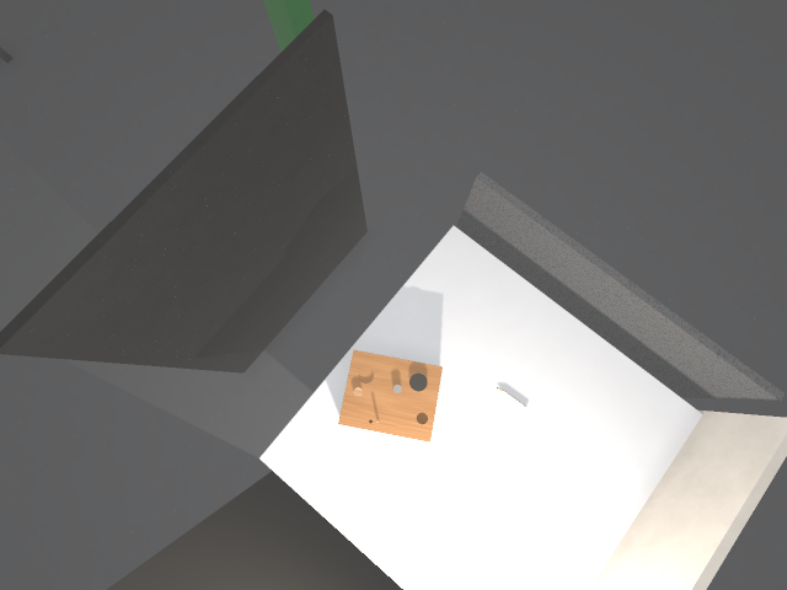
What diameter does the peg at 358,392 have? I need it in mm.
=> ~21 millimeters
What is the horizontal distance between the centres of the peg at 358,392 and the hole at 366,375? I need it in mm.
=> ~41 millimeters
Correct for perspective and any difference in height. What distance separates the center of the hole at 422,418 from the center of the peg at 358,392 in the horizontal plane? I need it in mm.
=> ~159 millimeters
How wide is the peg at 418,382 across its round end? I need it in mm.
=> ~41 millimeters
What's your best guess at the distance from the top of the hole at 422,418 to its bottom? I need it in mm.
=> ~12 millimeters
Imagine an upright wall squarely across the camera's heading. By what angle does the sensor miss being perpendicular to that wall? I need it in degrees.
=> ~12 degrees
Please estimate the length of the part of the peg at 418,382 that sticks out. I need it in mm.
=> ~10 millimeters
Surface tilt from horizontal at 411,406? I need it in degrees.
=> ~0 degrees
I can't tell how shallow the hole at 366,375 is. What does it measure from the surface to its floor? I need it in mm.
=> ~6 millimeters
